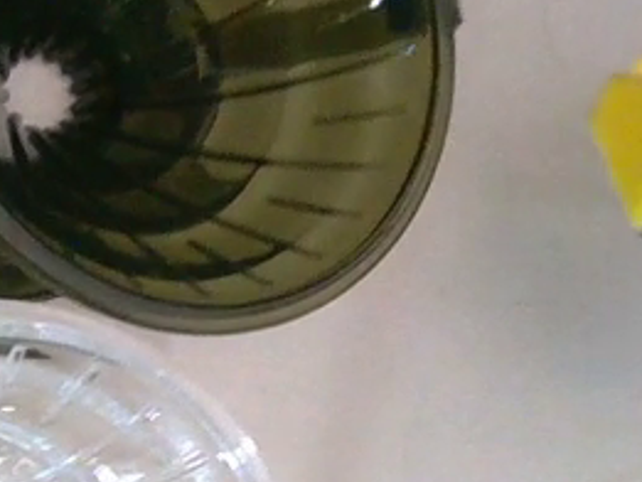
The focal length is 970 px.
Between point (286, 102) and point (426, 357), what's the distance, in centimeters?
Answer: I get 11.6 centimeters.
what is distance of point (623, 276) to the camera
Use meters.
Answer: Estimated at 0.347 meters.
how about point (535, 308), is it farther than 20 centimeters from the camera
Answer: Yes
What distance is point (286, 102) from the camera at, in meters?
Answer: Depth: 0.199 meters.
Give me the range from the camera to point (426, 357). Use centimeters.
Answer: About 28.9 centimeters.
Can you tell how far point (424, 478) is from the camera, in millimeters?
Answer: It's roughly 286 millimeters from the lens.
